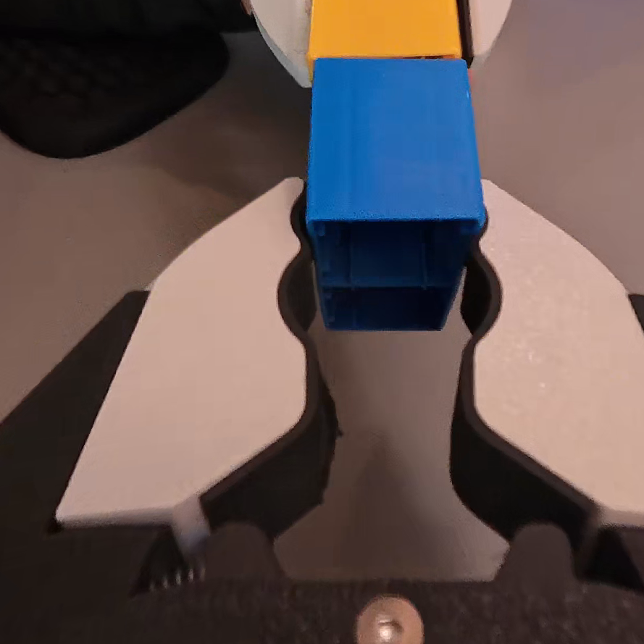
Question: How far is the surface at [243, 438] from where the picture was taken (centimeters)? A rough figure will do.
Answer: ~8 cm.

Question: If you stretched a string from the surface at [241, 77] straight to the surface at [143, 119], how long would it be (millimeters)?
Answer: ~61 mm.

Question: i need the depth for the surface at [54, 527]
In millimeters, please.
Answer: ~70 mm.

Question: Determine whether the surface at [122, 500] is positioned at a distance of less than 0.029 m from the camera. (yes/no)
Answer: No.

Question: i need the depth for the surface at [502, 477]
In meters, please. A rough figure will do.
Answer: ~0.07 m.

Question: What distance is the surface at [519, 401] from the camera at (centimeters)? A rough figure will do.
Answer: ~8 cm.

